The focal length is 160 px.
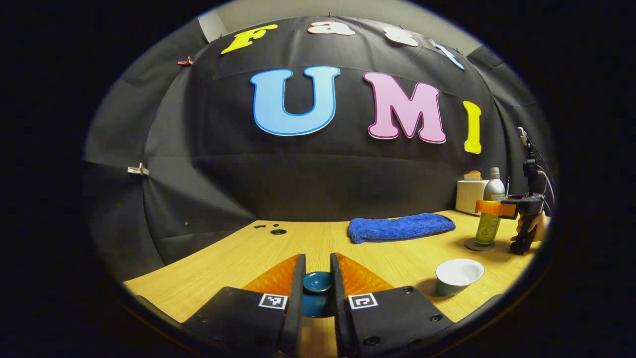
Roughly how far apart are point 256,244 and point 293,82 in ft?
2.03

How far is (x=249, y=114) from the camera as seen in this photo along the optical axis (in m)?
0.49

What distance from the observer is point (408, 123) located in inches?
19.73

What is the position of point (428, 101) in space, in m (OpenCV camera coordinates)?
(0.478, -0.401, 0.468)

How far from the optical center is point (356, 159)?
0.55 metres

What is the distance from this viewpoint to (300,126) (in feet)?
1.65

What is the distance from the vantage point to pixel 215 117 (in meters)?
0.48

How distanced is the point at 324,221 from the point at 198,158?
58.9 centimetres

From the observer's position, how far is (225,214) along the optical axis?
567 mm

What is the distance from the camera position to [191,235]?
44.6 cm

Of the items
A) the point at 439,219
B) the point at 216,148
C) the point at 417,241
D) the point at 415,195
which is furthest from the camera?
the point at 415,195

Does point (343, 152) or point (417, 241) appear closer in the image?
point (417, 241)

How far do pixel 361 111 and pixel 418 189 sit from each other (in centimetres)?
42.2

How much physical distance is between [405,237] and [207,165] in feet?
2.46

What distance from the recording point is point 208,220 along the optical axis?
522 mm

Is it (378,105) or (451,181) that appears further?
(451,181)

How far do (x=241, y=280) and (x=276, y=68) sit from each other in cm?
73.5

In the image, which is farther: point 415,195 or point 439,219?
point 415,195

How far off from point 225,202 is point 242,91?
503 millimetres

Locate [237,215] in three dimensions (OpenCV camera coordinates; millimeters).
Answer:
(-328, 149, 592)

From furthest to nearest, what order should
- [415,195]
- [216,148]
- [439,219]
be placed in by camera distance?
[415,195] > [216,148] > [439,219]

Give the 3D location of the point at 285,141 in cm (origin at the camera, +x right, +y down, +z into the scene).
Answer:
(-10.8, -16.4, 52.4)

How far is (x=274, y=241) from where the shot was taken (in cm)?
41.7
